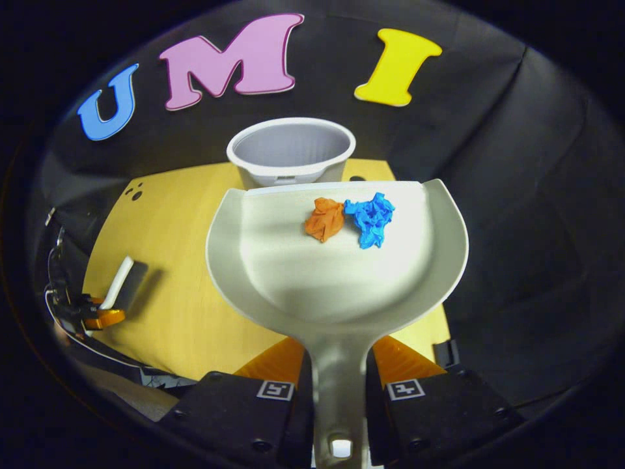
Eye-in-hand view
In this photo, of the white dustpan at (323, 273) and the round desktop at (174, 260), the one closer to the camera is the white dustpan.
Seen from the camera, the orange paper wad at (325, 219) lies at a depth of 18 cm.
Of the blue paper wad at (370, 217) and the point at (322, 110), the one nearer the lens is the blue paper wad at (370, 217).
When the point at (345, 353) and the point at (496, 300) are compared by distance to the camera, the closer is the point at (345, 353).
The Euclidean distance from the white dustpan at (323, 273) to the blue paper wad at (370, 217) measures 7 cm.
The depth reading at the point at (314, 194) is 20 cm.
